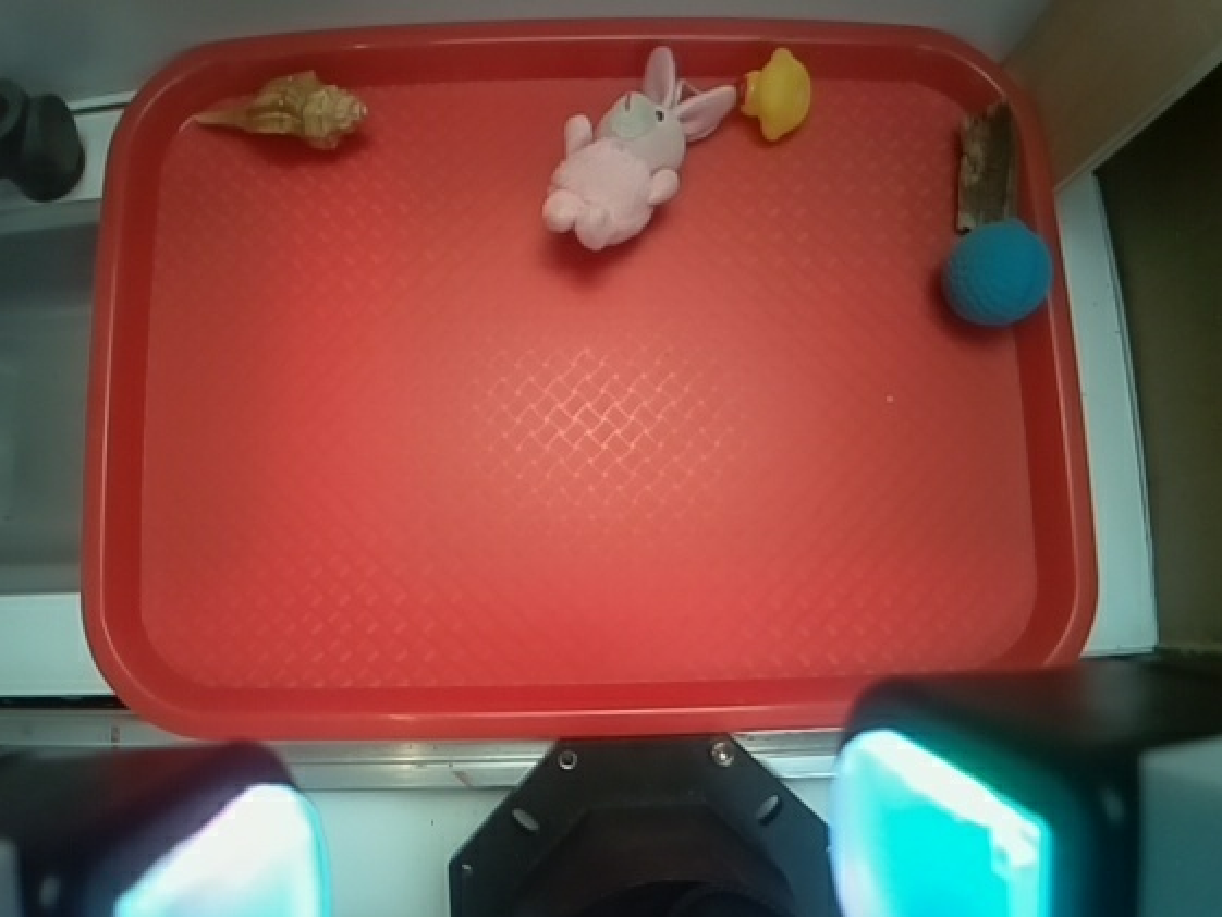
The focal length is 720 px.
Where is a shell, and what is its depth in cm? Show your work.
Pixel: (288, 105)
Opposite edges: (277, 136), (290, 75)
Size in pixels = √((290 − 277)² + (136 − 75)²) = 62 px
True size ≈ 2.6 cm
Depth = focal length × true size ÷ size in pixels = 720 × 2.6 ÷ 62 = 30.2 cm
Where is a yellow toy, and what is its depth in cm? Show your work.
Pixel: (780, 92)
Opposite edges: (757, 70), (802, 124)
Size in pixels = √((802 − 757)² + (124 − 70)²) = 70 px
True size ≈ 3.0 cm
Depth = focal length × true size ÷ size in pixels = 720 × 3.0 ÷ 70 = 30.9 cm
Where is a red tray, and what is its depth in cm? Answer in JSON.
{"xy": [578, 708], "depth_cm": 28.0}
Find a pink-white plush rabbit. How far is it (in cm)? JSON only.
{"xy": [619, 166], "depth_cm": 27.4}
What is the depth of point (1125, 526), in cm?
31.1
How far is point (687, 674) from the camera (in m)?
0.29
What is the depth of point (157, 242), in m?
0.31
